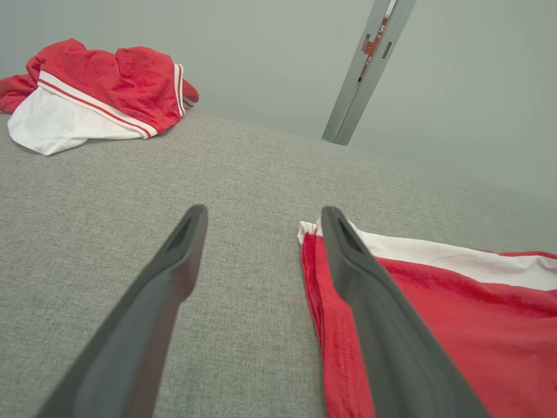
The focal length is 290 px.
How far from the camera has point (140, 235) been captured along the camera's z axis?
21.1 centimetres

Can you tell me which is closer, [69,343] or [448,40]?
[69,343]

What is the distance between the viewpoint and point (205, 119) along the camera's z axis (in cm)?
39.7

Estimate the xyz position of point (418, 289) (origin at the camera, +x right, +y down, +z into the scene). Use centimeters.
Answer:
(11.3, 6.5, 24.0)

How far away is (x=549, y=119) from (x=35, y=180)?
104.5 centimetres

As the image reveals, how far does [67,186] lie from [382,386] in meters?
0.27

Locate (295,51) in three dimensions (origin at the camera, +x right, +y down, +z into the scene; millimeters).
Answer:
(36, -353, 624)

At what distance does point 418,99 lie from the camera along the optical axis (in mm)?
698

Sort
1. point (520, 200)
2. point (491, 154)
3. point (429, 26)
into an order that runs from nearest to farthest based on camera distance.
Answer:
point (520, 200) → point (429, 26) → point (491, 154)

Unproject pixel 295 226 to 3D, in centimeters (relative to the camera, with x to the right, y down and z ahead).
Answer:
(1.4, 1.6, 26.3)

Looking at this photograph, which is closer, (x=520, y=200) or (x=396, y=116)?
(x=520, y=200)

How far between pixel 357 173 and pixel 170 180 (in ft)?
0.77

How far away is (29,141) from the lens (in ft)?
0.83

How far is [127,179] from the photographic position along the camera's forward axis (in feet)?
0.82

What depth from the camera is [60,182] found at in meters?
0.23

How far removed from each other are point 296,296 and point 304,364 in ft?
0.15

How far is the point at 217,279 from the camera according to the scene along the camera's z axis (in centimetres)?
20.3

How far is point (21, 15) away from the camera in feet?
1.81

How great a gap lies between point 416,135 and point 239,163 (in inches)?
24.09

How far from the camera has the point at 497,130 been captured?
74.8 cm

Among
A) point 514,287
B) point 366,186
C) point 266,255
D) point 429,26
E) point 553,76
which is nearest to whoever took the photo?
point 266,255

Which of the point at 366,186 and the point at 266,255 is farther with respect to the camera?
the point at 366,186

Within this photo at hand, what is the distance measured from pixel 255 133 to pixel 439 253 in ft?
0.88
